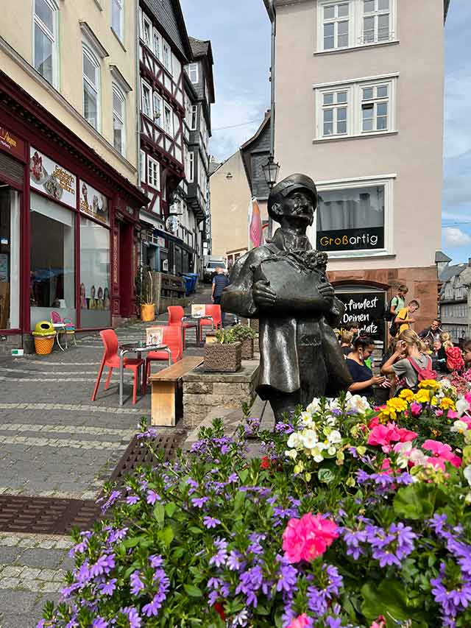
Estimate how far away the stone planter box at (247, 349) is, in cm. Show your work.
Edge pixels: (247, 338), (247, 360)
Real size ≈ 31.2 cm
Size in the image = 360 − 338 = 22 px
Focal length ≈ 470 px
Depth = focal length × real size ÷ size in the image = 470 × 31.2 ÷ 22 = 666.5 cm
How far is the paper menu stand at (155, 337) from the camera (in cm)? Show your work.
Edge pixels: (157, 326), (157, 345)
Real size ≈ 28.2 cm
Size in the image = 345 − 326 = 19 px
Depth = focal length × real size ÷ size in the image = 470 × 28.2 ÷ 19 = 697.6 cm
